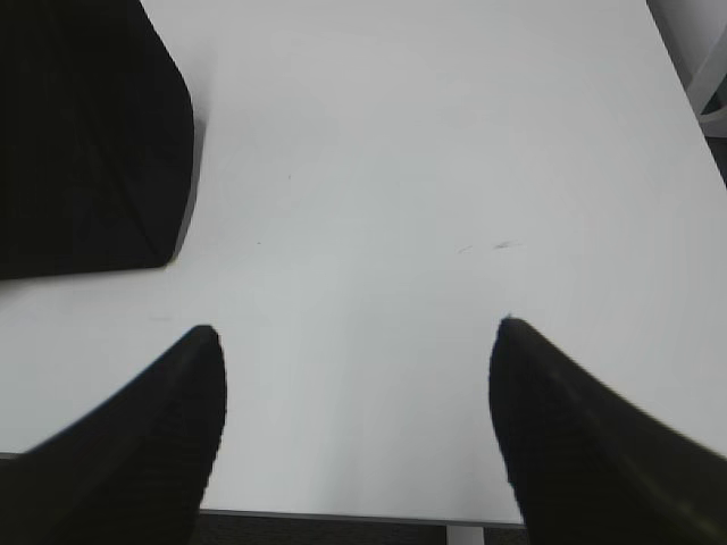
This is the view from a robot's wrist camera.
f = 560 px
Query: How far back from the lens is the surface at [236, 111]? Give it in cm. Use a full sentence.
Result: The camera sees the surface at [236, 111] at a depth of 44.7 centimeters.
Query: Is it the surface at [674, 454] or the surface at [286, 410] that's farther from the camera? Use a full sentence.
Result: As for the surface at [674, 454] and the surface at [286, 410], the farther away is the surface at [286, 410].
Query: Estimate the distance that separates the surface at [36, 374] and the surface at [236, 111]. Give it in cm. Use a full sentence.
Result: Between the surface at [36, 374] and the surface at [236, 111], the distance is 23.5 centimeters.
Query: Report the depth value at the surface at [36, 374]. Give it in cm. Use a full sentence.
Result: The estimated depth of the surface at [36, 374] from the camera is 33.2 centimeters.
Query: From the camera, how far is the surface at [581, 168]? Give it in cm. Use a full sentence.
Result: The distance between the lens and the surface at [581, 168] is 39.3 centimeters.
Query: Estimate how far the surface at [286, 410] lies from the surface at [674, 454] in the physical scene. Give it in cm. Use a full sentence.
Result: The direct distance between the surface at [674, 454] and the surface at [286, 410] works out to 26.0 centimeters.
